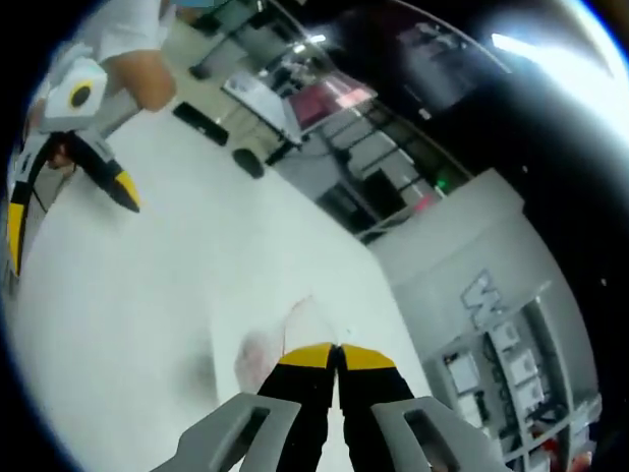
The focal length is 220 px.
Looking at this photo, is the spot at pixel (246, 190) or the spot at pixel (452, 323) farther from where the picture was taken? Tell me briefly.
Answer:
The spot at pixel (452, 323) lies farther out.
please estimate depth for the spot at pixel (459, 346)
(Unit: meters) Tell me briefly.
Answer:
1.72 m.
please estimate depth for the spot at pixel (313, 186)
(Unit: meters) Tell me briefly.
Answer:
Its depth is about 2.35 m.
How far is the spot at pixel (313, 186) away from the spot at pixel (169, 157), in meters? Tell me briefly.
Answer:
That's roughly 2.11 m.
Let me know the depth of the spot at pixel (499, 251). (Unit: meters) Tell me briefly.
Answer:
1.99 m, roughly.
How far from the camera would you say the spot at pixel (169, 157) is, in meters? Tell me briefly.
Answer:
0.30 m.
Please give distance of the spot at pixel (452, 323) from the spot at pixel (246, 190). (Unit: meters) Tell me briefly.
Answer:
That's roughly 2.68 m.
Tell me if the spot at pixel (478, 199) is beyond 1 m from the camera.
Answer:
yep
